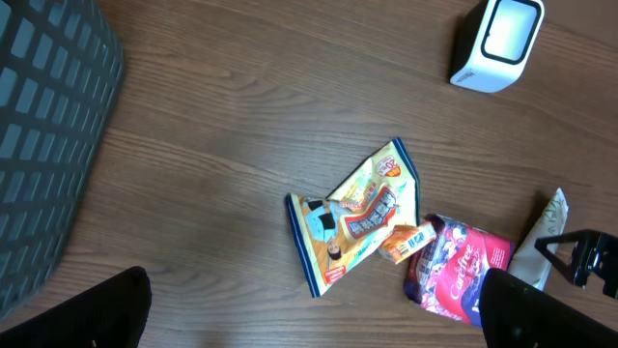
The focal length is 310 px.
### If the gripper were to line up with the yellow packet at (344, 223), would it shift left or right? Reply in plain English.
Aligning the TCP with the yellow packet at (344, 223) requires a shift to the right.

### Camera distance of the yellow packet at (344, 223)? Reply in plain English.
The yellow packet at (344, 223) has a depth from the camera of 0.420 m.

